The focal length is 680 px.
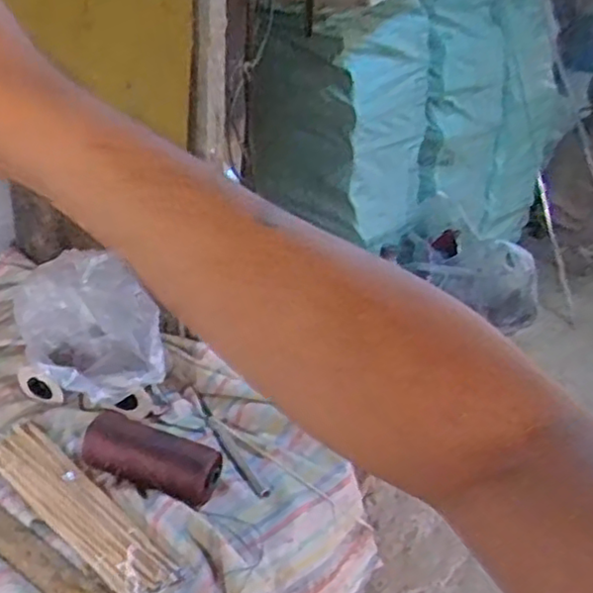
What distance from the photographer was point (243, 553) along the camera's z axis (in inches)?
26.81

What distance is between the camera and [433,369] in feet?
0.883

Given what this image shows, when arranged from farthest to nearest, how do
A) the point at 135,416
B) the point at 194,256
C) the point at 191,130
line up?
the point at 135,416, the point at 191,130, the point at 194,256

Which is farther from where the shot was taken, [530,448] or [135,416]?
[135,416]

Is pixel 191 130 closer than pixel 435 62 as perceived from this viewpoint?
Yes

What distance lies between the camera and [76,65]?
33.73 inches

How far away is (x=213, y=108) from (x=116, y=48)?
158 mm

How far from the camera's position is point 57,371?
818 millimetres

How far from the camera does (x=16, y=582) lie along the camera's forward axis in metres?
0.638

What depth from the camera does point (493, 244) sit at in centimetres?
119.3

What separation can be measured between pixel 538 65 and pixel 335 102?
1.670ft

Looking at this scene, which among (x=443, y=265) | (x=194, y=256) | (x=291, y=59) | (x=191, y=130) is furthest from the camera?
(x=443, y=265)

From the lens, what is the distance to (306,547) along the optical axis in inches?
28.67

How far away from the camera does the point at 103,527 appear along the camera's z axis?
0.700 metres

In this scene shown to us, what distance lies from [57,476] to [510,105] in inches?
43.86

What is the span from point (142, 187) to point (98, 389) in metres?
0.607

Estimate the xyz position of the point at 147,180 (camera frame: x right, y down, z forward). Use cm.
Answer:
(-5.5, -4.2, 24.7)

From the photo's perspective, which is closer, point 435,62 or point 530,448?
point 530,448

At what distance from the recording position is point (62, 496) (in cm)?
73.1

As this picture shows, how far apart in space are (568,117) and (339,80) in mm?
580

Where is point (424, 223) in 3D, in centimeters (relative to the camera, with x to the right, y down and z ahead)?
(25.3, -14.5, 135.8)

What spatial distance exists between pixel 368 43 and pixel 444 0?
0.497 feet

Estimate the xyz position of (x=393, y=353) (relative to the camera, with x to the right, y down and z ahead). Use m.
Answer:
(0.038, 0.023, 0.268)
